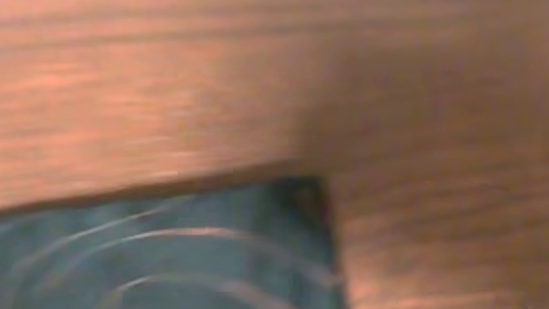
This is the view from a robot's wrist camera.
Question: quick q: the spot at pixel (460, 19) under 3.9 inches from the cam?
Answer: no

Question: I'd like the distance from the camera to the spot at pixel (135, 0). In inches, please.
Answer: about 8.8 inches

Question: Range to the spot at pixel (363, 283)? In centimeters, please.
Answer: about 19.1 centimeters

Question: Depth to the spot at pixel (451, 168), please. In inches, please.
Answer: about 7.7 inches

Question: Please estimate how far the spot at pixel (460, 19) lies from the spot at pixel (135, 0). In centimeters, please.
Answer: about 12.6 centimeters

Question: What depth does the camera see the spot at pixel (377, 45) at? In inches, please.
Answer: about 8.2 inches

